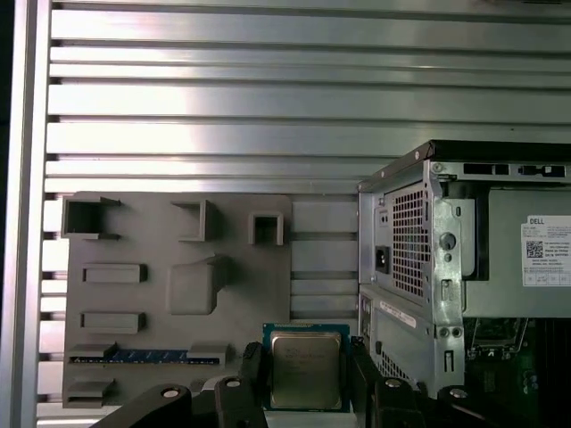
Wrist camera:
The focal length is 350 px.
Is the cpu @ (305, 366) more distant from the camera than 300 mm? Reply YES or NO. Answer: NO
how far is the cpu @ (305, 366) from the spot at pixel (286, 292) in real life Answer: 20.5 cm
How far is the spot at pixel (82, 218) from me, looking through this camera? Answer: 32.8 cm
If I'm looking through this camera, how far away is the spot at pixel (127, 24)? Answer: 36.6 cm
